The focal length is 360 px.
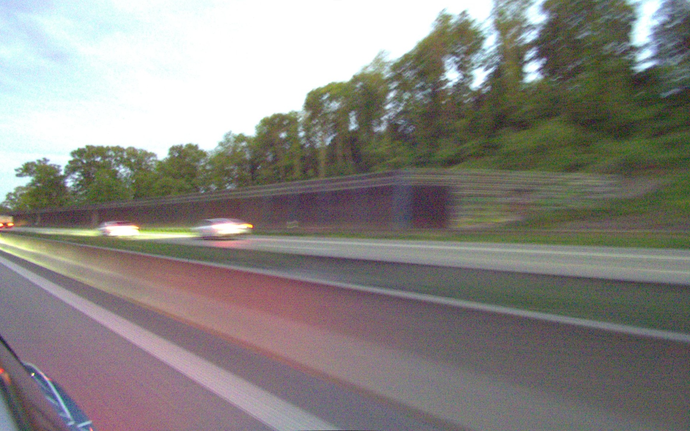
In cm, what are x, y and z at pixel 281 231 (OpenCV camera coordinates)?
(-530, 150, 3279)

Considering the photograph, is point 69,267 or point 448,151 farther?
point 448,151

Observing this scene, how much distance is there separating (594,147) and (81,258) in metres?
46.1

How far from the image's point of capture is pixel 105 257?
7850mm

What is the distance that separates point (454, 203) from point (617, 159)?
18.7 m

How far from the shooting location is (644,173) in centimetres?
2996

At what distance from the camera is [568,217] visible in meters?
25.8

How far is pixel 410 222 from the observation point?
84.3 ft

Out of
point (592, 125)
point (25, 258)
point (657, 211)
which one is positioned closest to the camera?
point (25, 258)

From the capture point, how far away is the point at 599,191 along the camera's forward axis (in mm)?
26951

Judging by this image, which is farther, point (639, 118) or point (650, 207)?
point (639, 118)

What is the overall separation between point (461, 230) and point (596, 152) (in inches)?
995

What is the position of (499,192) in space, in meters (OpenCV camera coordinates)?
(11.77, -1.54, 26.39)

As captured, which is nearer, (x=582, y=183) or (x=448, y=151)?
(x=582, y=183)

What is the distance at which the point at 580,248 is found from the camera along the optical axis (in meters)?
15.6

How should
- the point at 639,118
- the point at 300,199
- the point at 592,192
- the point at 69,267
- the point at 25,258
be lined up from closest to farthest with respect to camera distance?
the point at 69,267 < the point at 25,258 < the point at 592,192 < the point at 300,199 < the point at 639,118

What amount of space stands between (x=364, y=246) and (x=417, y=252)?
4.16 m

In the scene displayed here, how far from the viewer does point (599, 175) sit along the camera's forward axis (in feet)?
88.5

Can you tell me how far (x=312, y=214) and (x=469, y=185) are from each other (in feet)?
44.2

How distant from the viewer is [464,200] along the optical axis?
26239mm

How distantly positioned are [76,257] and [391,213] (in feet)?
66.1

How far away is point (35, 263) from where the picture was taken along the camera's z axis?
39.9 feet

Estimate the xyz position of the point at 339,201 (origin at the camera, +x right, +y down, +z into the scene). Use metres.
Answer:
(-0.06, -1.05, 29.96)
